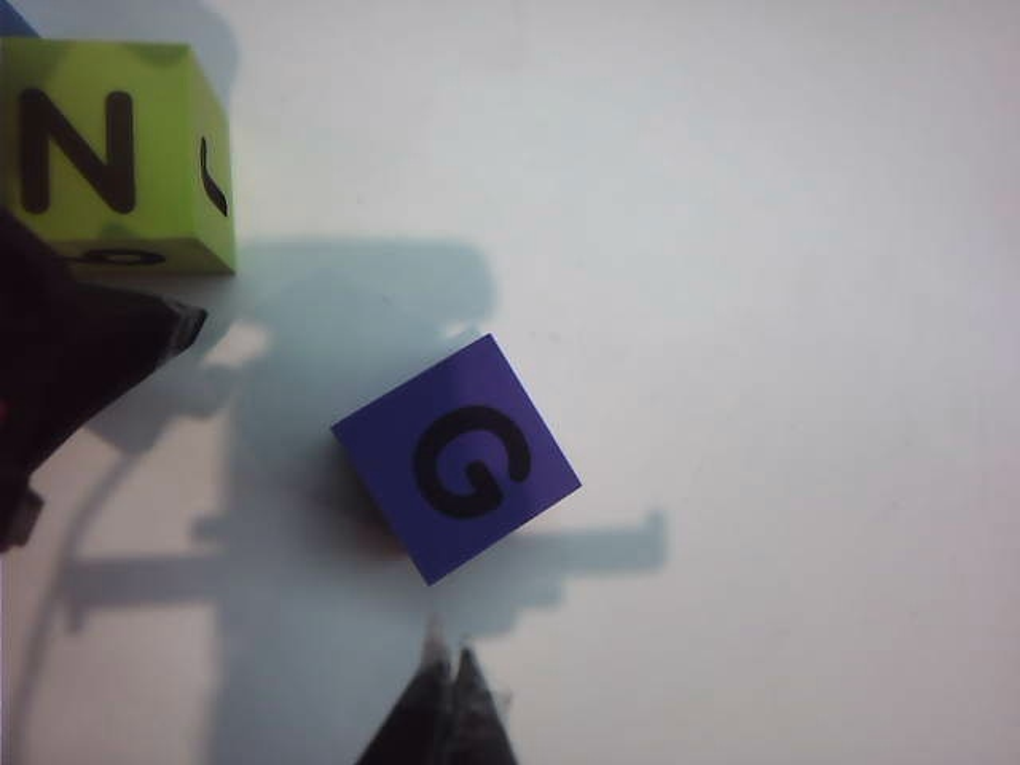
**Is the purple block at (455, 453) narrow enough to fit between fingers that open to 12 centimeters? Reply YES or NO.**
YES

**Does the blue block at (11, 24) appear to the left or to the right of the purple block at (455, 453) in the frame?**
left

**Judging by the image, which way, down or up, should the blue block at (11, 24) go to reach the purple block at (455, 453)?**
down

